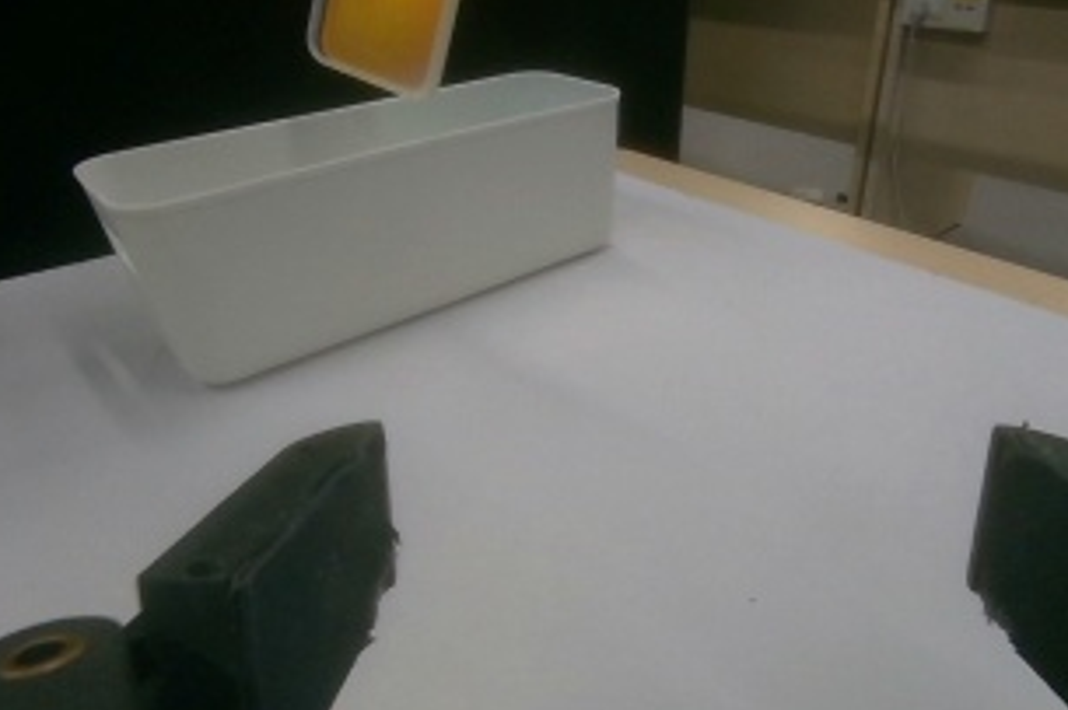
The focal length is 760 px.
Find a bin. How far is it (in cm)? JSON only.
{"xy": [351, 211], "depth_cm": 36.6}
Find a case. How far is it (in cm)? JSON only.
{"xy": [383, 36], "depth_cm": 37.2}
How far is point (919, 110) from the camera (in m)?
1.66
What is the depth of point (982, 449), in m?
0.32
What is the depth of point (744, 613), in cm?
25.1
